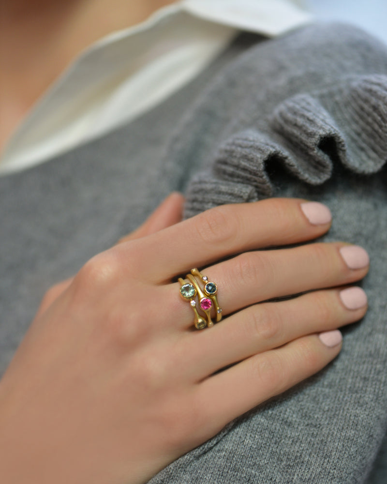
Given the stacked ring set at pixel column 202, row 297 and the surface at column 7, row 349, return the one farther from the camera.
Probably the surface at column 7, row 349.
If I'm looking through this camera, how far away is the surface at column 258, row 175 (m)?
It's roughly 0.189m from the lens.
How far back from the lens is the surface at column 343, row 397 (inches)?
Roughly 7.3in.
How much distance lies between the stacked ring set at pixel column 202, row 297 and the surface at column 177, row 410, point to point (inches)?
Just about 1.5in.
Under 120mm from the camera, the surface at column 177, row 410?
no
